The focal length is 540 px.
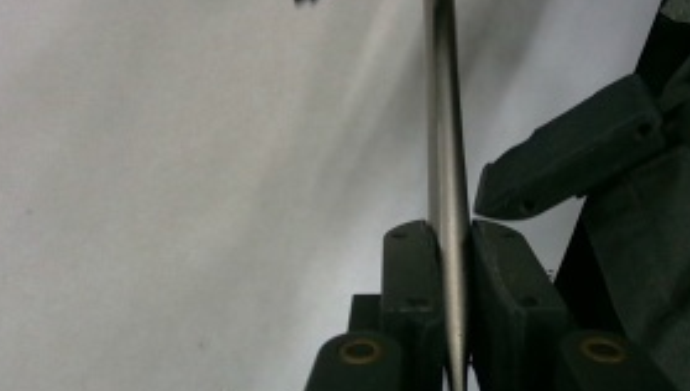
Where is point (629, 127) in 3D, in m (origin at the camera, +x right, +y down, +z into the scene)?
(0.054, -0.013, 0.097)

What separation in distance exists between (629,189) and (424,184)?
0.388ft

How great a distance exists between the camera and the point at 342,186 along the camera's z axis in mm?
160

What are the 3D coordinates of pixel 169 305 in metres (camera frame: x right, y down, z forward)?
(-0.047, 0.030, 0.149)

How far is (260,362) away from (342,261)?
3.6 cm

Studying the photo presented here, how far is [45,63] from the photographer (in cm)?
15.6

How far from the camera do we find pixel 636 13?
0.183m

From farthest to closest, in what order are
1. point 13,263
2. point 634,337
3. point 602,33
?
1. point 634,337
2. point 602,33
3. point 13,263

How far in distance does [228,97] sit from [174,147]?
0.021 m

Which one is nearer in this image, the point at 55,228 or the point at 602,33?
the point at 55,228

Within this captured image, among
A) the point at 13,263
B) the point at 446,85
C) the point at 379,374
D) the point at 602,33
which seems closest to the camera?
the point at 379,374

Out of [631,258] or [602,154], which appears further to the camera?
[631,258]

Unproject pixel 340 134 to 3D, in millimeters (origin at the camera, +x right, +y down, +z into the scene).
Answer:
(-1, -18, 163)

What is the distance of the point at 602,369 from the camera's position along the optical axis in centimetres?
5.7

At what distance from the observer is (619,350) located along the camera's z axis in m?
0.060

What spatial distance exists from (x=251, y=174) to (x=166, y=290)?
0.039 m

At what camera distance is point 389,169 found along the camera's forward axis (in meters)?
0.163

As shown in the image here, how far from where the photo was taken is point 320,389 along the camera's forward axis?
6.0cm

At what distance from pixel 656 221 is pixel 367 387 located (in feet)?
0.691

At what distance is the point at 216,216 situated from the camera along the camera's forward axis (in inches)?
6.07

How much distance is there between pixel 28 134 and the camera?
15.2cm

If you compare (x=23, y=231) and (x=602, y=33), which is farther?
(x=602, y=33)
